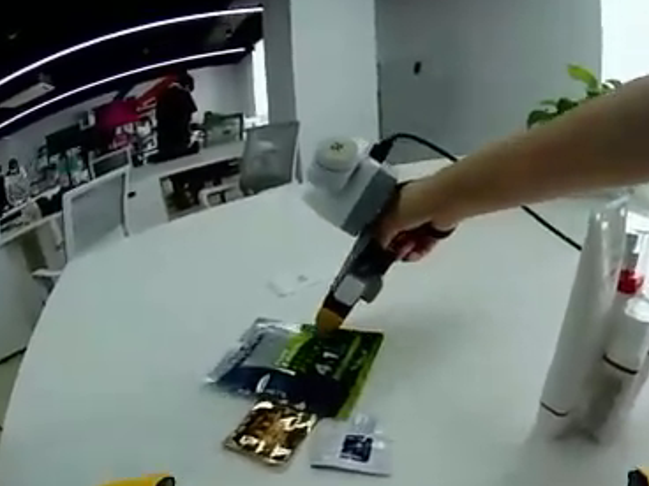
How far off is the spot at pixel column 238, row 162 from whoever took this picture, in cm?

240.6 centimeters

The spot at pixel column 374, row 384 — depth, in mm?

314 millimeters

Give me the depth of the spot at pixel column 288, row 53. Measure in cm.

270.6 centimeters

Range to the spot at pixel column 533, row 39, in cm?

213.8 centimeters

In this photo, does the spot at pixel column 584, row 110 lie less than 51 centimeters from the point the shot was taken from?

yep

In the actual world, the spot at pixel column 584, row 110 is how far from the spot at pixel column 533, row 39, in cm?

270.2 centimeters

